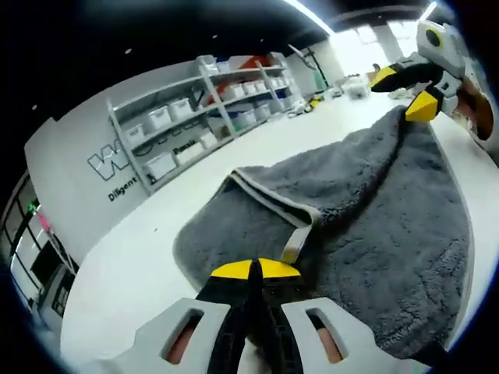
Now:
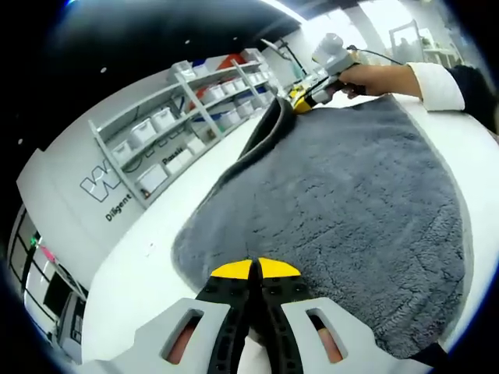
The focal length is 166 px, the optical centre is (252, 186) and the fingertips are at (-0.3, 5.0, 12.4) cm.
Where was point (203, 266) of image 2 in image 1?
[207, 262]
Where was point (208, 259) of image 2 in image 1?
[213, 254]
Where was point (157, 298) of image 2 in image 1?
[153, 287]
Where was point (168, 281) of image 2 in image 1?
[167, 272]
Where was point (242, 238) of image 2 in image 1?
[249, 237]
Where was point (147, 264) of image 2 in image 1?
[147, 250]
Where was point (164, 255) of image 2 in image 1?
[166, 243]
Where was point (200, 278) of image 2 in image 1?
[202, 274]
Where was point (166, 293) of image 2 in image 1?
[163, 283]
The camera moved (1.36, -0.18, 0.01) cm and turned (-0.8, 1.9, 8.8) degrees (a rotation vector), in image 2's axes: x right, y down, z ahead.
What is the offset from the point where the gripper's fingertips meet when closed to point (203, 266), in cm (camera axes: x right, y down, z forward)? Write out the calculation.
Match in image 1: (207, 262)
Lens distortion: too large to triangulate
Estimated depth: about 14.9 cm
Right of the camera: about -4.9 cm
Down from the camera: about 8.1 cm
Offset = (right, down, depth) - fingertips = (-4.9, 8.1, 14.9) - (-0.3, 5.0, 12.4) = (-4.6, 3.1, 2.5) cm
Is that point where the fingertips would close? no
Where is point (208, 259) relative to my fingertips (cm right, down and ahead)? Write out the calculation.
Match in image 1: (213, 254)
Lens distortion: too large to triangulate
Estimated depth: about 15.3 cm
Right of the camera: about -4.4 cm
Down from the camera: about 7.3 cm
Offset = (right, down, depth) - fingertips = (-4.4, 7.3, 15.3) - (-0.3, 5.0, 12.4) = (-4.1, 2.3, 2.9) cm
Is that point where the fingertips would close? no
